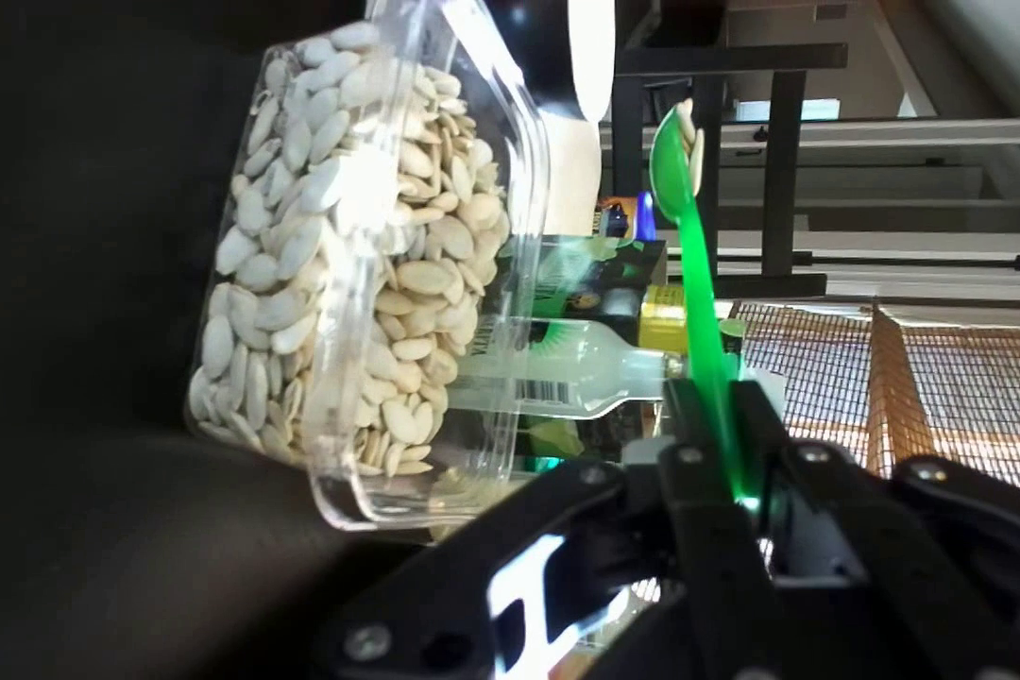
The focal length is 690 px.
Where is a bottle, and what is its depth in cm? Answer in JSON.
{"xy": [587, 371], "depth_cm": 32.3}
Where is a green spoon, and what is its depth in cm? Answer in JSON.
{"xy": [718, 404], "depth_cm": 15.4}
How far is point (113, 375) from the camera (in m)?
0.19
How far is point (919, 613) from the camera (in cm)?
8.0
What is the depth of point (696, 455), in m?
0.13
